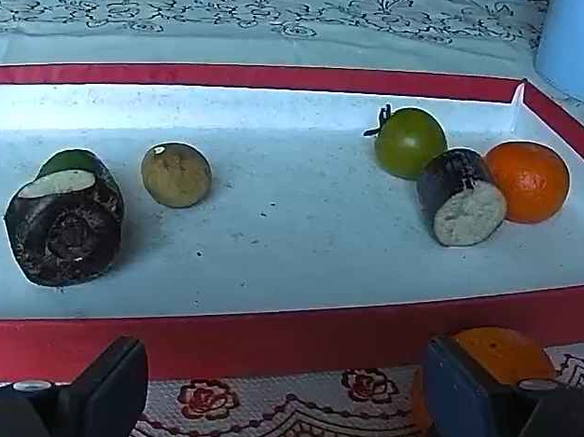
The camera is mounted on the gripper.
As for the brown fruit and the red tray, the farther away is the brown fruit.
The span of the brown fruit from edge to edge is 3.0 cm.
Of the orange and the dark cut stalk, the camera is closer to the dark cut stalk.
